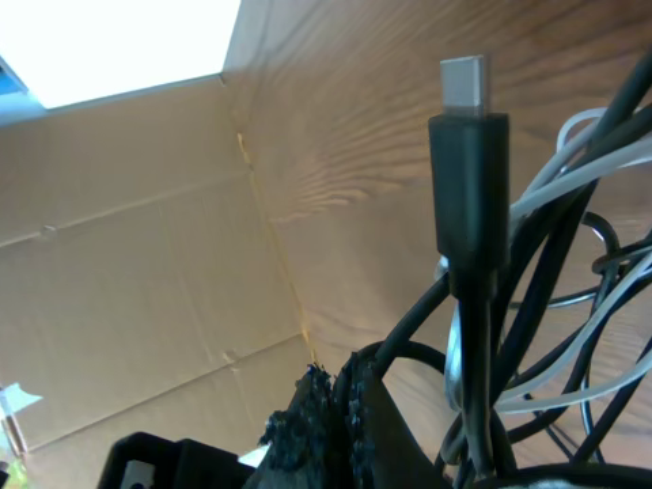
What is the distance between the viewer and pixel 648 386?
0.254 m

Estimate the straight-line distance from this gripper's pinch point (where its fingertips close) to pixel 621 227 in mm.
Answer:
218

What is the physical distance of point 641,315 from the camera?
24.3 centimetres

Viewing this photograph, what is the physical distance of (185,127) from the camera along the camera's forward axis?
92.6cm

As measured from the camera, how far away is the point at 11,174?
82.4 cm

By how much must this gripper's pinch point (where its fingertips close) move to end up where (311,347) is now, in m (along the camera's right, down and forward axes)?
(-0.032, 0.198, 0.906)

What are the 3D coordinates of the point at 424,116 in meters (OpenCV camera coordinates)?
(0.081, -0.105, 0.360)

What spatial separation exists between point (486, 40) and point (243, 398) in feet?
2.869

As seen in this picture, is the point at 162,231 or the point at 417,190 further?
the point at 162,231

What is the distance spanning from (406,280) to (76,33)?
60.5cm

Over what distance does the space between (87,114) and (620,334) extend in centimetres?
93.8

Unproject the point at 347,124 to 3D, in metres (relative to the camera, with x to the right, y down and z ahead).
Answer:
(0.024, -0.134, 0.490)

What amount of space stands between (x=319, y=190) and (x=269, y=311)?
0.430 metres

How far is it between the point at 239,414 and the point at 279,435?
0.970m

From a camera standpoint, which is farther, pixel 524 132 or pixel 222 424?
pixel 222 424

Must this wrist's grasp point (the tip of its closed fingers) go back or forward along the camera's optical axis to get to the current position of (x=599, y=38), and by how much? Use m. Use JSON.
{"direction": "forward", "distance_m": 0.118}

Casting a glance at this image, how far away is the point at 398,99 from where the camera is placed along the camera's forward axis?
385 mm

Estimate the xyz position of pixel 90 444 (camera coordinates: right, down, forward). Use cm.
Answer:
(-46.4, 39.5, 86.4)

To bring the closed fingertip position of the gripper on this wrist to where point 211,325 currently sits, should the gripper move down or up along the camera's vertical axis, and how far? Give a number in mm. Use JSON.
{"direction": "down", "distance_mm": 138}

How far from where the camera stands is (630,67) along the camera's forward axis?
0.205 metres

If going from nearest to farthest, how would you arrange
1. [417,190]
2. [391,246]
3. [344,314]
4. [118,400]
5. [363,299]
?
[417,190] → [391,246] → [363,299] → [344,314] → [118,400]

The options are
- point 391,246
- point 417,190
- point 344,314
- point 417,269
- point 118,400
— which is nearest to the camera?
point 417,190

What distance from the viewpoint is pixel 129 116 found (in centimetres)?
89.1

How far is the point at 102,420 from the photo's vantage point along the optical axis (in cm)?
87.0

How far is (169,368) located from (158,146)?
1.513ft

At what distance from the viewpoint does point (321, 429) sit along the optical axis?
0.071 m

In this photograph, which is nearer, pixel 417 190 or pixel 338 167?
pixel 417 190
